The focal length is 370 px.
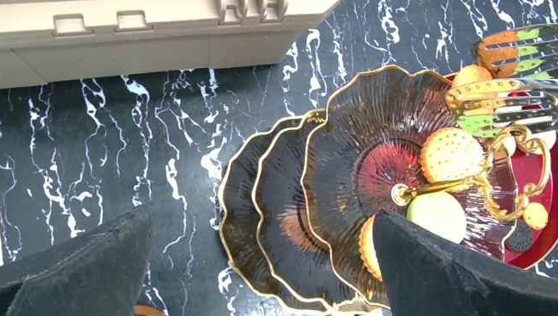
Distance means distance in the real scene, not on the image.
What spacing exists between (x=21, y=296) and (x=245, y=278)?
388 mm

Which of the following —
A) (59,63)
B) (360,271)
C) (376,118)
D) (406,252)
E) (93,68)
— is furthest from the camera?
(93,68)

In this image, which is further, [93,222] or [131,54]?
[93,222]

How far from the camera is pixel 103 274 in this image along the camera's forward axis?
10.2 centimetres

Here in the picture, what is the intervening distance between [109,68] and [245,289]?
31.9 centimetres

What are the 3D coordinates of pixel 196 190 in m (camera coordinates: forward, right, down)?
(0.473, -0.107, 0.043)

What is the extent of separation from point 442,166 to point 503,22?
0.497 metres

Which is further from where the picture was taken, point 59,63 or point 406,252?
point 59,63

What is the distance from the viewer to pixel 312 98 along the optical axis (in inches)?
20.90

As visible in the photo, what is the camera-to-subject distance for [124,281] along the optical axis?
117 millimetres

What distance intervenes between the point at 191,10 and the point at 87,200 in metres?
0.272

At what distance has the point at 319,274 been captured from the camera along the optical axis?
0.350 m

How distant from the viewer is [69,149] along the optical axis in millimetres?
448

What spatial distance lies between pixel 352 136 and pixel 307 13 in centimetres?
14.9

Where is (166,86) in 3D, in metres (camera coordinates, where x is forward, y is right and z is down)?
(0.488, -0.151, -0.096)

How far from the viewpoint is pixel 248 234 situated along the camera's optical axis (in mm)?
449

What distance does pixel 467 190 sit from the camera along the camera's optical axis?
0.279m

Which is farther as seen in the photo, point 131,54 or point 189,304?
point 189,304

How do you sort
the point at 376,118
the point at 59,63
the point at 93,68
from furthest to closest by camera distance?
the point at 93,68 > the point at 59,63 > the point at 376,118

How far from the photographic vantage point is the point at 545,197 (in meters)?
0.583

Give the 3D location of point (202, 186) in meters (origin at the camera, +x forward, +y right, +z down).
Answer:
(0.476, -0.100, 0.037)

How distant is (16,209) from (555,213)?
75.2 cm

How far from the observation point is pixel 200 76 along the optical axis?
1.643ft
